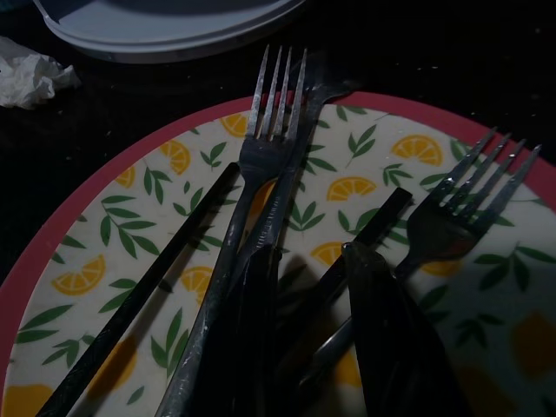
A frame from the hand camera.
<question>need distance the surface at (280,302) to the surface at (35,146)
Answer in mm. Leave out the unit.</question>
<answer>174</answer>
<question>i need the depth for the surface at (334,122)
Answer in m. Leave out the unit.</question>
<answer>0.161</answer>
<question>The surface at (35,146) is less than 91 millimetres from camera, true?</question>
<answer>no</answer>
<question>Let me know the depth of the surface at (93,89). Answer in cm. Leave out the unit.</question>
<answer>22.8</answer>
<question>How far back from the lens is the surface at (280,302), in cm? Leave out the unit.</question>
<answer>12.2</answer>
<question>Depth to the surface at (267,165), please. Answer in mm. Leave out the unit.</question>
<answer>153</answer>
